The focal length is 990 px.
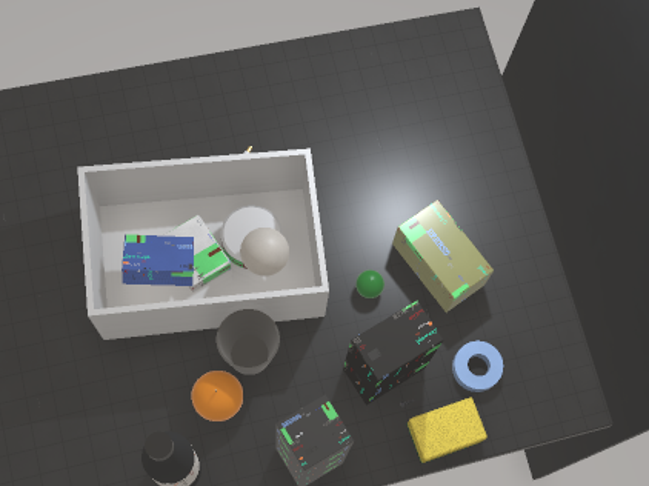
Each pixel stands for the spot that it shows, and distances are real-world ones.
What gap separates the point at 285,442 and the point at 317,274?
27.0 centimetres

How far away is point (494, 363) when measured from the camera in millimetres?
1355

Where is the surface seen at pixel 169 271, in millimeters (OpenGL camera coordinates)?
(-200, -38, -1308)

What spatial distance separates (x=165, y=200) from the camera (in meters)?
1.430

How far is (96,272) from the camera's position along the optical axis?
4.292ft

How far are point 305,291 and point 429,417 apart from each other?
240 mm

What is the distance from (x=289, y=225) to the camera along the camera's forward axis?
4.681 ft

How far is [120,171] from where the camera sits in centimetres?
132.3

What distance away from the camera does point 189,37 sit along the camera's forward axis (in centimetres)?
249.3

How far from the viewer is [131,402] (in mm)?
1333

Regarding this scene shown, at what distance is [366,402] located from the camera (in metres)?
1.330

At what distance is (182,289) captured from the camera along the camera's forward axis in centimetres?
138.6

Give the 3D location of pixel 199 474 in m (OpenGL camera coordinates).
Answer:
(-0.163, -0.300, -1.283)

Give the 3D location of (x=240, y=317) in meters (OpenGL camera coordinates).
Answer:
(-0.110, -0.098, -1.309)

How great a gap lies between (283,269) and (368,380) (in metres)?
0.237
